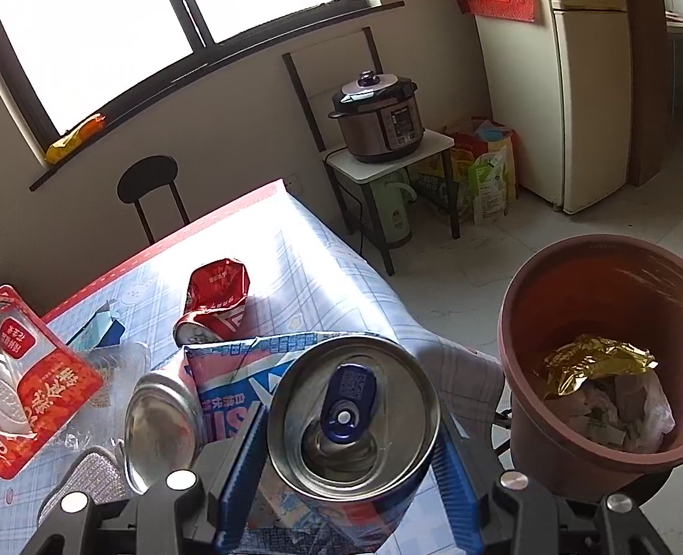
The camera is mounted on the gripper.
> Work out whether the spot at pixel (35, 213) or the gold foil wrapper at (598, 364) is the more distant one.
The spot at pixel (35, 213).
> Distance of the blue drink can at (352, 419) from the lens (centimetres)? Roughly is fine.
Approx. 10 centimetres.
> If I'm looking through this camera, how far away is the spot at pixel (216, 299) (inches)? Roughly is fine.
Approx. 15 inches.
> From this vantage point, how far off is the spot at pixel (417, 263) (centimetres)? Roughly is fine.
Approx. 145 centimetres.
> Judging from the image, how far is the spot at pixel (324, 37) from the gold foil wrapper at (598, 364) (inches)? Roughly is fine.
Approx. 55 inches.
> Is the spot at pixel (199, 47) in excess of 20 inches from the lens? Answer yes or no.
Yes.
